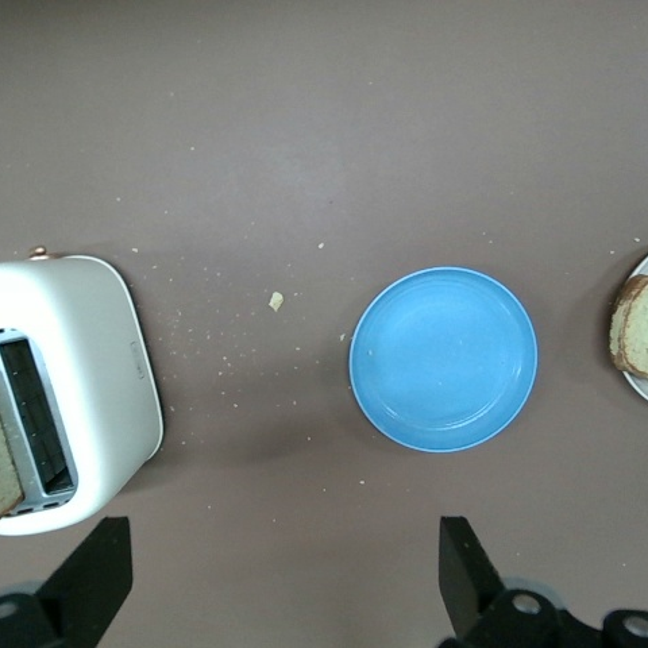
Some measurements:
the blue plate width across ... 7.8in
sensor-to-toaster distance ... 15.9in
